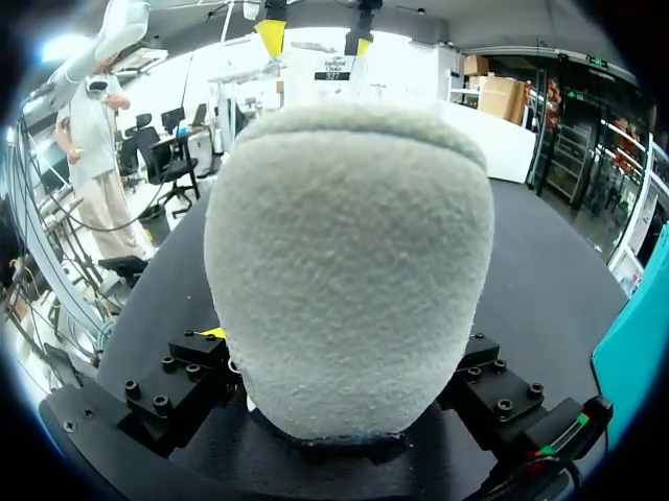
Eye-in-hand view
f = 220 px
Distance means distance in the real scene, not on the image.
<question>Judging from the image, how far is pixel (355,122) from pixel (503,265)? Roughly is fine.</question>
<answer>0.21 metres</answer>
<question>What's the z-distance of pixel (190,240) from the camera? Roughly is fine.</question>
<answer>0.20 metres</answer>
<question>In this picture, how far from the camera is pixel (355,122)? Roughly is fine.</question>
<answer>0.04 metres</answer>
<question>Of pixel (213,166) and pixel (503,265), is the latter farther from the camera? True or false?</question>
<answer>False</answer>
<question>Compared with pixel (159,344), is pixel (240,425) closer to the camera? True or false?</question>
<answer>True</answer>
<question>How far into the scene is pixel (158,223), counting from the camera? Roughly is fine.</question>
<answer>1.29 metres</answer>
